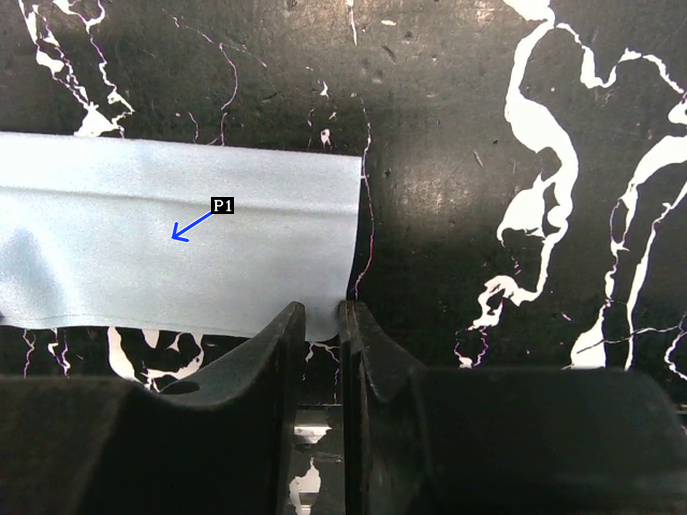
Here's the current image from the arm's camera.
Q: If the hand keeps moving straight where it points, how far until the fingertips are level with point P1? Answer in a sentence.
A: Looking down the gripper's axis, the fingertips are behind point P1 by 1.5 centimetres.
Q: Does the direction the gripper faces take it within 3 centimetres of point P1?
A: No
